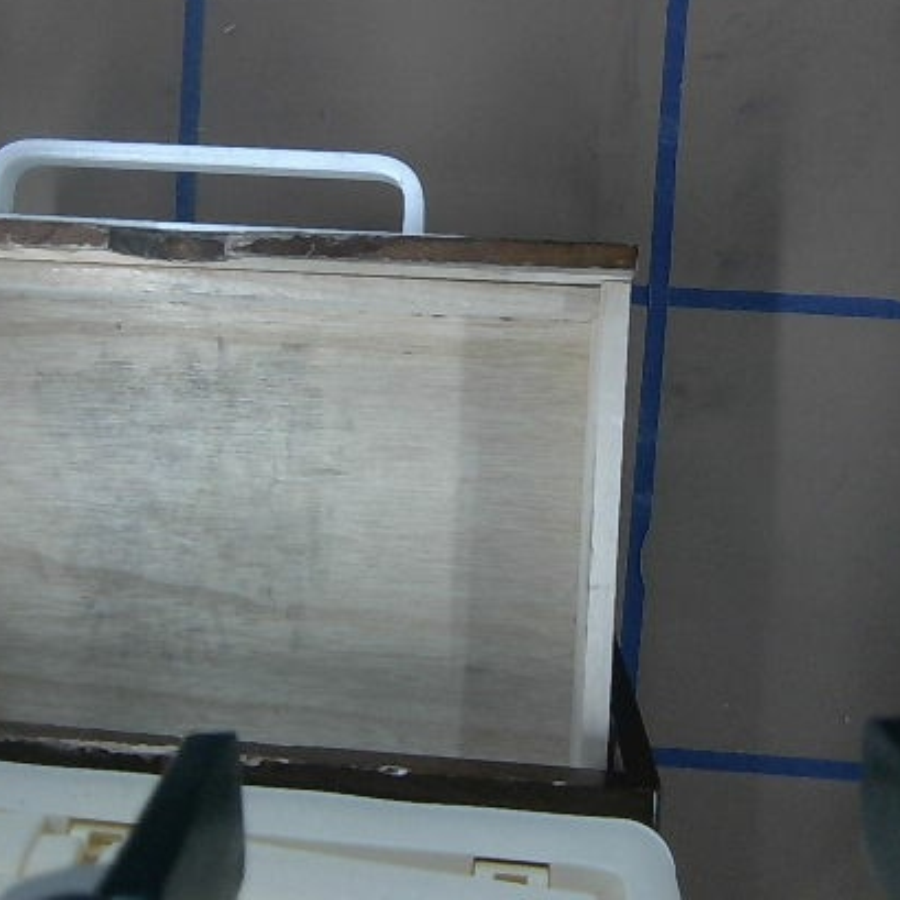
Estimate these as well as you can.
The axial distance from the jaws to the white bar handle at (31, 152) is 23.1cm.
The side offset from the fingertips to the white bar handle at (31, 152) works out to 17.6cm left.
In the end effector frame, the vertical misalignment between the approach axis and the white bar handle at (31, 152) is 11.7cm up.
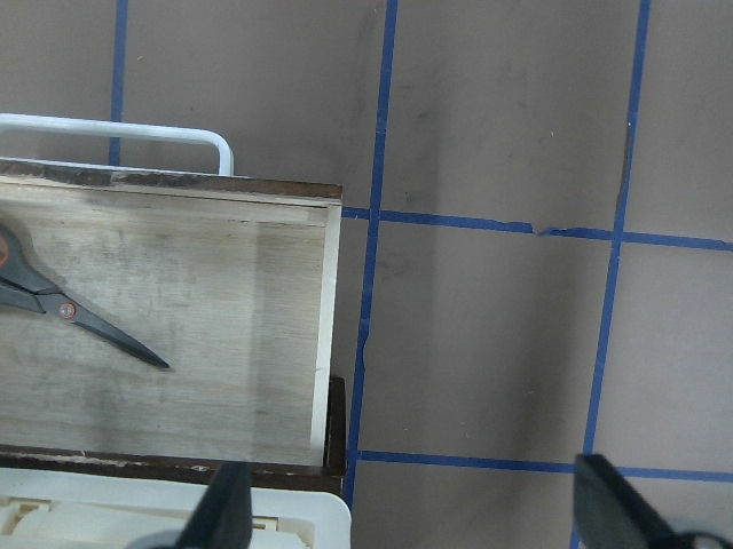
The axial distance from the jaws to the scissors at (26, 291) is 21.8cm.
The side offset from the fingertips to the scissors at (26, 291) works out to 25.7cm left.
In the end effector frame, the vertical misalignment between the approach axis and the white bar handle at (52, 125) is 13.7cm up.
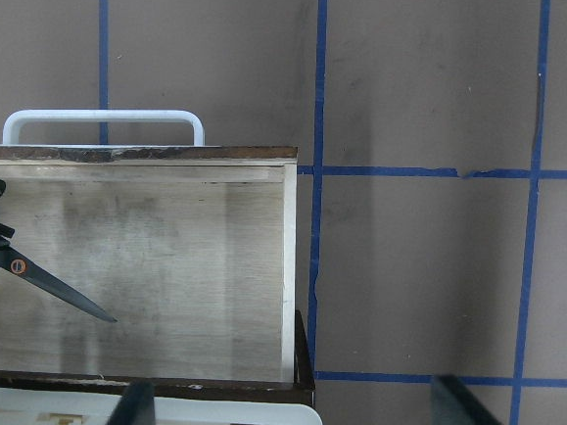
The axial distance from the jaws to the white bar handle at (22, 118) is 22.4cm.
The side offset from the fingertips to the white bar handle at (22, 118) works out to 20.6cm left.
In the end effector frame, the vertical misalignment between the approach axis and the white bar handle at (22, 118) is 12.1cm up.
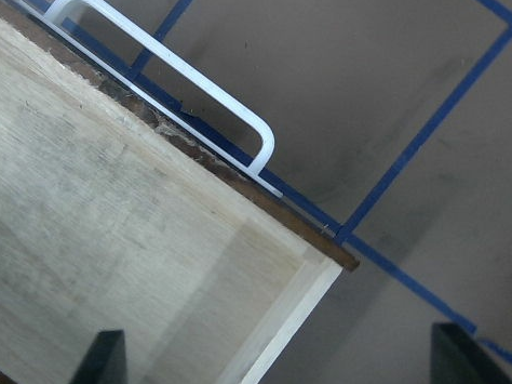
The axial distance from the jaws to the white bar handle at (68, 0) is 16.2cm.
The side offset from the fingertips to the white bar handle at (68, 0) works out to 11.8cm left.
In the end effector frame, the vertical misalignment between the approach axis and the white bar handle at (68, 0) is 13.6cm up.
